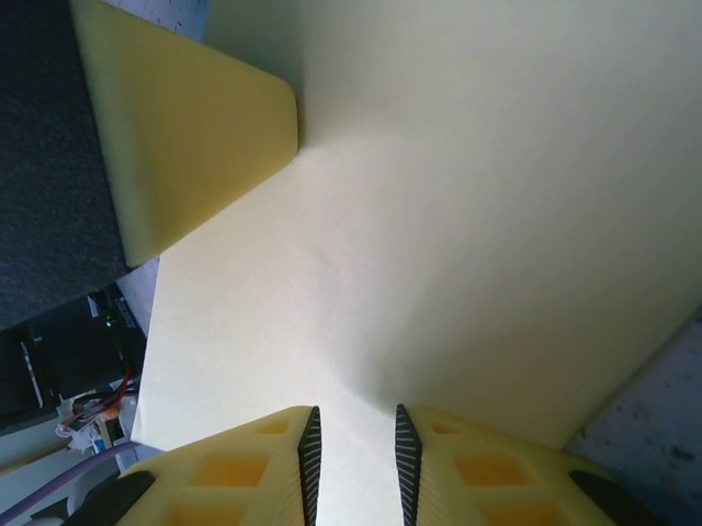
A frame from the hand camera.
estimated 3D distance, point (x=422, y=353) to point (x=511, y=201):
3.8 centimeters.
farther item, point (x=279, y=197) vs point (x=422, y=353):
Point (x=279, y=197).
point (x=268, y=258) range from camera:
11.8 centimeters.
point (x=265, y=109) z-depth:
7.7 centimeters.
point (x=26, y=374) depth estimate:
33.0 centimeters.
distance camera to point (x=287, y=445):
7.1 centimeters.
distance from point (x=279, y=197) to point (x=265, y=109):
3.4 centimeters.
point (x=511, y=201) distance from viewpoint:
6.5 centimeters.
